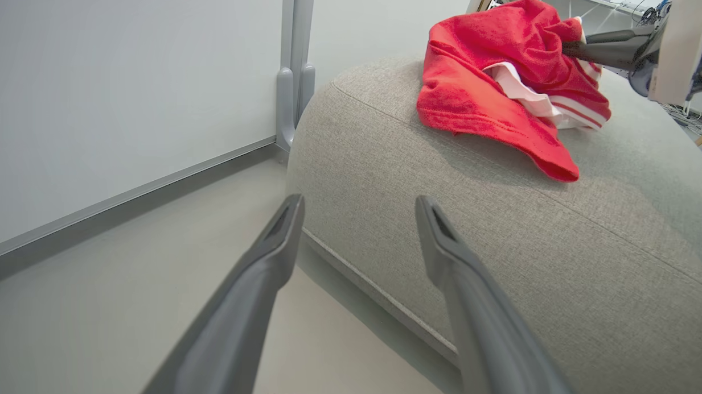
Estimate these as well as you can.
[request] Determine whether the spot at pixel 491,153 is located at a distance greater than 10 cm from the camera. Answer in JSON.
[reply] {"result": true}
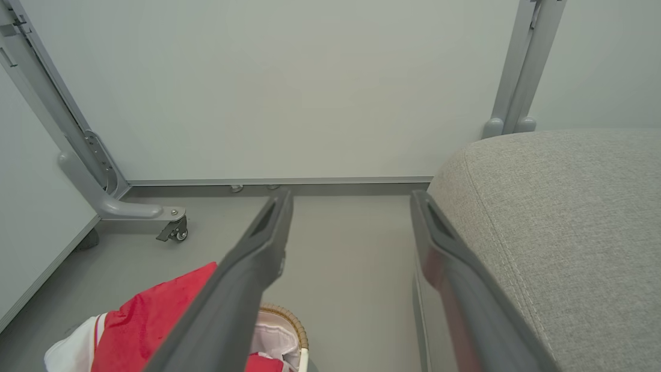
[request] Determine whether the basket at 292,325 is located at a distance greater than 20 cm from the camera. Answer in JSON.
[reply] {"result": true}
